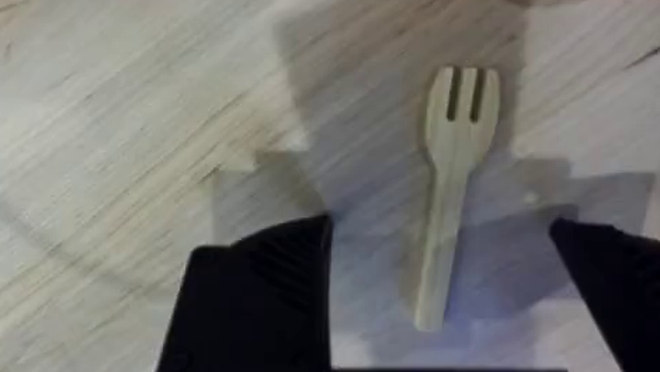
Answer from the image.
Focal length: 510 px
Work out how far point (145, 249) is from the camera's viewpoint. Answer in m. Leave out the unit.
0.208
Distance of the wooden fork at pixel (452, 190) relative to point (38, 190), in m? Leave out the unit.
0.161
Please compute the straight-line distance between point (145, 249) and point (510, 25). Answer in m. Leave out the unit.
0.163
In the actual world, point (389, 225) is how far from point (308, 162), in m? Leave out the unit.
0.043
